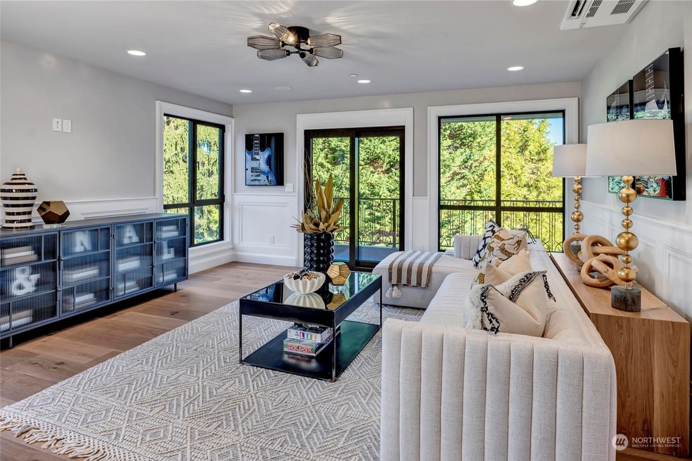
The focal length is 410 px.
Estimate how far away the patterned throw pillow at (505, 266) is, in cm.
226.4
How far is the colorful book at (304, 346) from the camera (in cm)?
288.3
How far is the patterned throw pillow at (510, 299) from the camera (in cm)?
157.9
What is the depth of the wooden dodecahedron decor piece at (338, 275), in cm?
313.5
